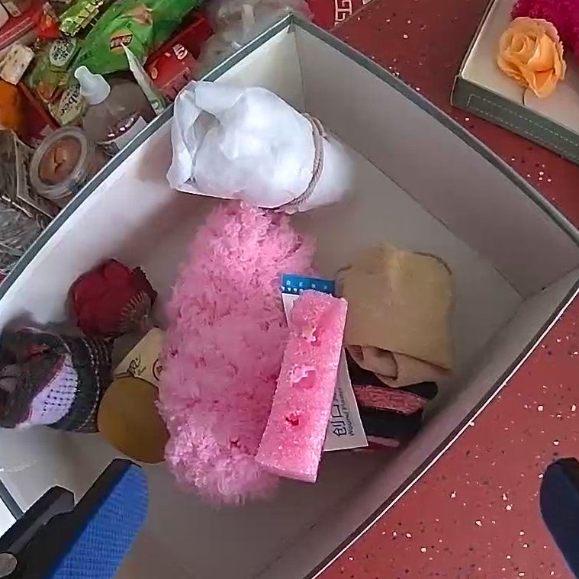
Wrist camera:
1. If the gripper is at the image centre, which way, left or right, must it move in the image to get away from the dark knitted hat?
Right.
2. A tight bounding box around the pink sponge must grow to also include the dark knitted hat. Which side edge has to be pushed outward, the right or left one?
Left.
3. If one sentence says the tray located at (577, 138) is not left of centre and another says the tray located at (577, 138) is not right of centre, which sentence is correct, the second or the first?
The first.
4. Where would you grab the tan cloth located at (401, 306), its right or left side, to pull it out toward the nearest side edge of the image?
Right.
